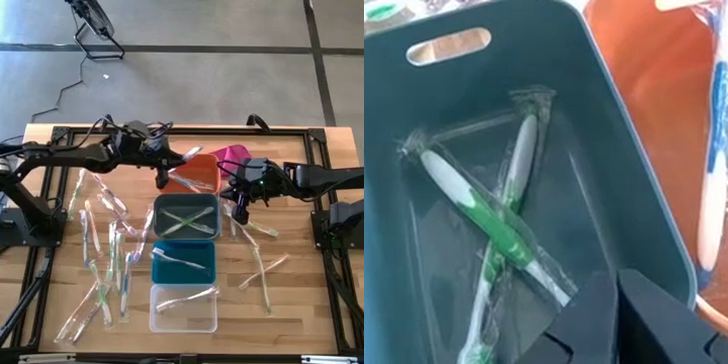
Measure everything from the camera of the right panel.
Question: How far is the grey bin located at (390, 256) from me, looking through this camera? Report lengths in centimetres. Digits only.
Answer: 27.6

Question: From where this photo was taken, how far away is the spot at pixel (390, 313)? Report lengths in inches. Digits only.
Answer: 9.9

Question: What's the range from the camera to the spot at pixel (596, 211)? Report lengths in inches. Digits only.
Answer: 11.3

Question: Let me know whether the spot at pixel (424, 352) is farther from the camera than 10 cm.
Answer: Yep.

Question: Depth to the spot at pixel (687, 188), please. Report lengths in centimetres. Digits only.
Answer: 28.7

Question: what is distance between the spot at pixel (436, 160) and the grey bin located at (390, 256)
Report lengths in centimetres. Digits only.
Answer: 6.4

